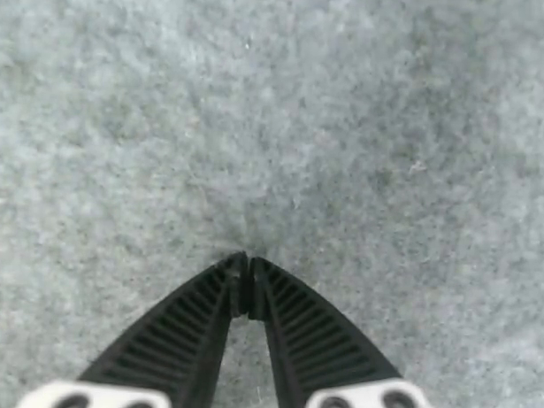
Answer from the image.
1. How far off is the spot at pixel (416, 80) from whoever took this picture in cm?
About 11.7 centimetres from the camera.
2. Can you tell how far the spot at pixel (276, 260) is from the camera in cm?
The depth is 12.3 centimetres.
3. Check whether the distance from the camera to the spot at pixel (391, 314) exceeds 9 centimetres. Write 1 for yes and 0 for no.
1
4. How far back from the lens is the spot at pixel (78, 236) in cm?
The camera is 11.4 centimetres from the spot at pixel (78, 236).
5. please estimate depth for the spot at pixel (498, 290)
(in cm)
13.2 centimetres.
6. how far away is the spot at pixel (218, 394) from the camera in this shot
(in cm)
Around 12.9 centimetres.
7. The spot at pixel (11, 15) is how far from the camera in cm?
Approximately 10.2 centimetres.
